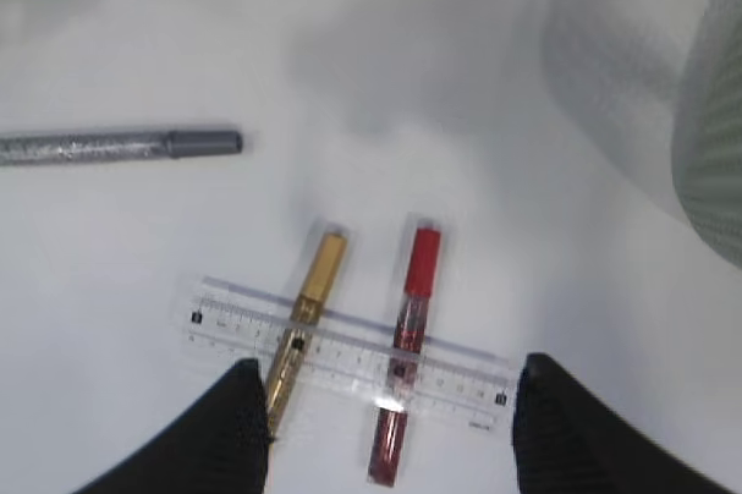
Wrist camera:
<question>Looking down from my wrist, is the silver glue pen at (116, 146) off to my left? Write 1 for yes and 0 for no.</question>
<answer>1</answer>
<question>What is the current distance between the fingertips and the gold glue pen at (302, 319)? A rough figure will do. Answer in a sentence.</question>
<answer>It's 0.18 m.</answer>
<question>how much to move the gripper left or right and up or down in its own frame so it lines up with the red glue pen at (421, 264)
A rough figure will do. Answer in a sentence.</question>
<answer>To center the red glue pen at (421, 264) on the tool axis, the gripper moves 0.02 m to the right and 0.05 m down.</answer>
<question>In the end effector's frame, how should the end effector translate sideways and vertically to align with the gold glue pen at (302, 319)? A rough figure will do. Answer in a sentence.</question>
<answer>Shift 0.04 m to the left and 0.08 m down.</answer>
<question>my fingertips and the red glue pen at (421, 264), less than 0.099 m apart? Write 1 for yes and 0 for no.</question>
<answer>0</answer>
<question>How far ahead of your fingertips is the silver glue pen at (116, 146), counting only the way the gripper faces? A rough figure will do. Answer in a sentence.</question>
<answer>I'd say 0.19 m.</answer>
